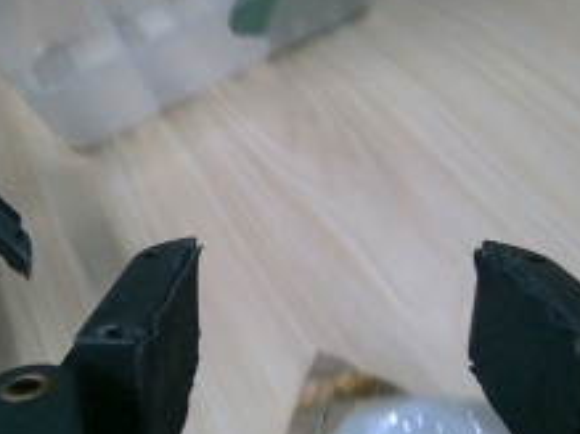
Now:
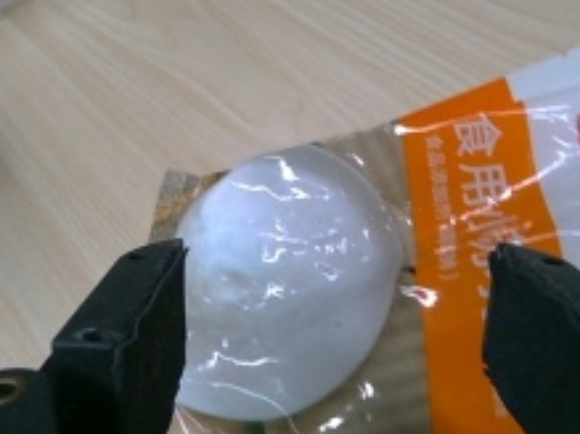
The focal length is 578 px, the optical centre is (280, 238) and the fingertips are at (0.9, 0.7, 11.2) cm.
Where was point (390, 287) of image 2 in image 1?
out of view
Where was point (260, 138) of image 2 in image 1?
[417, 327]
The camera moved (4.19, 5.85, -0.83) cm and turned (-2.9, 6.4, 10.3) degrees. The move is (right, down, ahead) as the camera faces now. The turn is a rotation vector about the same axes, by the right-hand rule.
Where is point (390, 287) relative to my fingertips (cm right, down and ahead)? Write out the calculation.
Match in image 1: out of view, so can't triangulate
Estimated depth: about 15.5 cm
Right of the camera = (x - centre x) * depth / focal length = (390 - 280) * 15.5 / 578 = 2.9 cm
Down from the camera = (y - centre y) * depth / focal length = (287 - 238) * 15.5 / 578 = 1.3 cm
From the fingertips = (right, down, depth) - fingertips = (2.9, 1.3, 15.5) - (0.9, 0.7, 11.2) = (2.0, 0.6, 4.3) cm
Between the fingers? no
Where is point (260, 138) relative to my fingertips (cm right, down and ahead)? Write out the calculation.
Match in image 1: (417, 327)
Lens distortion: small
Corrected for the turn = (417, 327) rotated by (2.9, -6.4, -10.3) degrees = (361, 276)
Disparity in y = 276 - 138 = 138 px
Pixels from centre = 276 - 238 = 38 px
Depth = (focal length * move down - pixels from centre * move ahead) / disparity = (578 * 5.85 - 38 * (-0.83)) / 138 = (3381.3 - (-31.54)) / 138 = 3412.84 / 138 = 24.7 cm
Right of the camera = (x - centre x) * depth / focal length = (260 - 280) * 24.7 / 578 = -0.9 cm
Down from the camera = (y - centre y) * depth / focal length = (138 - 238) * 24.7 / 578 = -4.3 cm
From the fingertips = (right, down, depth) - fingertips = (-0.9, -4.3, 24.7) - (0.9, 0.7, 11.2) = (-1.8, -5.0, 13.5) cm
Between the fingers? no
